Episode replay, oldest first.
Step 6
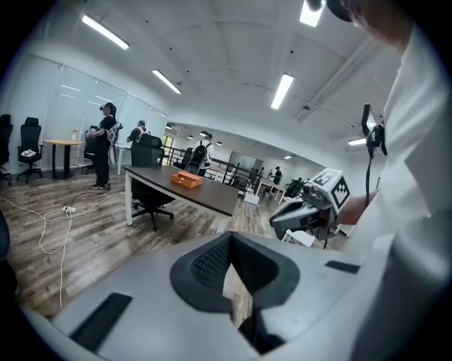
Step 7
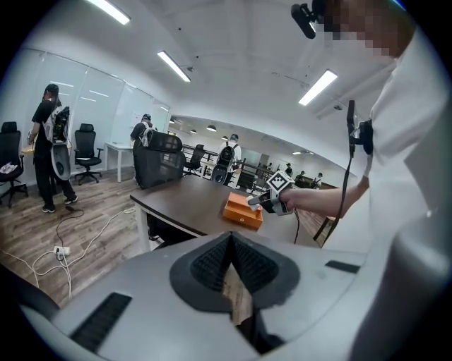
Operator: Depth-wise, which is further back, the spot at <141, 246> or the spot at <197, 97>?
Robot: spot at <197, 97>
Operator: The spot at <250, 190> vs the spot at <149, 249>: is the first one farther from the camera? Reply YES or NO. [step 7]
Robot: YES
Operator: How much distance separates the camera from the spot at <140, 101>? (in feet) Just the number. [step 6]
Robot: 8.3
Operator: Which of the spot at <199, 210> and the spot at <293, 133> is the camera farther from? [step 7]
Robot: spot at <293, 133>
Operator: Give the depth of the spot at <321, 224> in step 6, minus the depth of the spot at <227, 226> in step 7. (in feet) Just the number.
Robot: -1.2
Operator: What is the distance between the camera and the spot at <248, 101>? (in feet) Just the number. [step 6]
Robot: 10.5
